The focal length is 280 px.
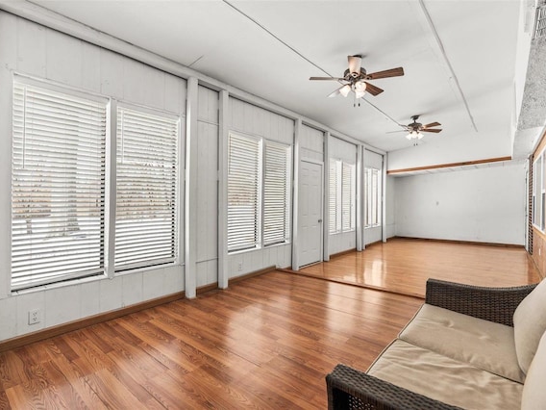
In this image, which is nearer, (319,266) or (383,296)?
(383,296)

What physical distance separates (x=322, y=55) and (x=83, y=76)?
2.57 metres

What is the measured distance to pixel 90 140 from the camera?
2.91 metres

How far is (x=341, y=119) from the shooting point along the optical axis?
18.4 feet

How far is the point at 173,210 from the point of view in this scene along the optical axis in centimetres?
359

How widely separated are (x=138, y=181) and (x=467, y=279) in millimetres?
5153

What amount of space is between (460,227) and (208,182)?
820 cm

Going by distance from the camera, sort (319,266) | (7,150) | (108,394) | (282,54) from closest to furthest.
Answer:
(108,394)
(7,150)
(282,54)
(319,266)

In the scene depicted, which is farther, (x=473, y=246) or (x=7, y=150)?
(x=473, y=246)

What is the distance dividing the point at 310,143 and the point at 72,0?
13.4 feet

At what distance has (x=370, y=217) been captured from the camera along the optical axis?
8.18 m

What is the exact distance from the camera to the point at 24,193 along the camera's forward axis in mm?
2535

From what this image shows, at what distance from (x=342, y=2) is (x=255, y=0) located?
79cm

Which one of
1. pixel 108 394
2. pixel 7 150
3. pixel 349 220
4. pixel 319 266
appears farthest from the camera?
pixel 349 220

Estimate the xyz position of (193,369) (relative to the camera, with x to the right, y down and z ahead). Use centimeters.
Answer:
(-58, 121, 211)

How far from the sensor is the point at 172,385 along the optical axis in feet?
6.34

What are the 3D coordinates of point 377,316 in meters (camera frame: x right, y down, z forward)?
(1.14, 1.20, 2.99)

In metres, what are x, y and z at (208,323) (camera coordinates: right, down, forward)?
(-0.65, 1.20, 2.87)

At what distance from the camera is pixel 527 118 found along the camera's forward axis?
360 cm

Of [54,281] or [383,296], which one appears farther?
[383,296]

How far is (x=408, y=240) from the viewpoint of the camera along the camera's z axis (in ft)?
30.4

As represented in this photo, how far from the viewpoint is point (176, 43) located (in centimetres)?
305

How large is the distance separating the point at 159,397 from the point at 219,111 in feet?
11.0
